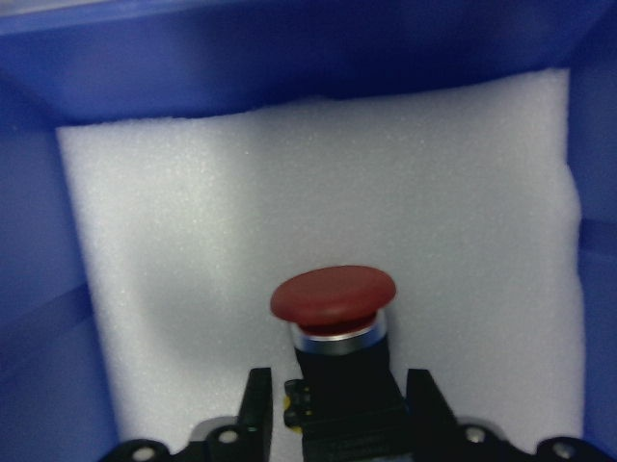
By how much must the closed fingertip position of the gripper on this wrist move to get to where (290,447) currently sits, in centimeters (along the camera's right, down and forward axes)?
(-2.1, 3.3, 2.8)

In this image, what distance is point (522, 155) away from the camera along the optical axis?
17.8 centimetres

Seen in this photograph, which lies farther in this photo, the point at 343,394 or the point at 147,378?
the point at 147,378

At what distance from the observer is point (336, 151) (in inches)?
6.96

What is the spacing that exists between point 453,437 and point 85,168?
0.524 ft

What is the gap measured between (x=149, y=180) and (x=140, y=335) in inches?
2.54

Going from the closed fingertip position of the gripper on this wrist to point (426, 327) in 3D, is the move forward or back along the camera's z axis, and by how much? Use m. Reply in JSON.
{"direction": "forward", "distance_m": 0.027}

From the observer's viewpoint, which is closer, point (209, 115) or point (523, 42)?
point (523, 42)

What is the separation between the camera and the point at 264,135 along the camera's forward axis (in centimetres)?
17.6

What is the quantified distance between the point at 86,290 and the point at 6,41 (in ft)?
0.312

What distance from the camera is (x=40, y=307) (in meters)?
0.161

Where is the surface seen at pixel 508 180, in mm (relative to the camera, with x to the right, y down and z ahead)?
(79, -20, 180)

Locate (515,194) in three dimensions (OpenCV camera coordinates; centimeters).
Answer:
(8.2, -1.4, 18.0)

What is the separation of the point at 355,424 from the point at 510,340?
88 millimetres

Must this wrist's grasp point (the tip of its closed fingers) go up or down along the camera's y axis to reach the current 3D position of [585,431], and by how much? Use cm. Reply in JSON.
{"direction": "down", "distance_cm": 2.5}

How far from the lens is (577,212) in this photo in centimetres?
17.6

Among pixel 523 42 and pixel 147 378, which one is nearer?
pixel 523 42

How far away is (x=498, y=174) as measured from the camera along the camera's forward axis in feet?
0.588

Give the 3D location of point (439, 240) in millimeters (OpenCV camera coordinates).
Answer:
(52, 4, 182)

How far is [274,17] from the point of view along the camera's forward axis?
0.131 m

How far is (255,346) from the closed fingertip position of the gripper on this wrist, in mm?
45

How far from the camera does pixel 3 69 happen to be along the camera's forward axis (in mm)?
139

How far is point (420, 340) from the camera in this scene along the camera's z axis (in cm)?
18.7

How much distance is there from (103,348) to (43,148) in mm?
83

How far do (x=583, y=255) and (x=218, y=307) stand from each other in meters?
0.148
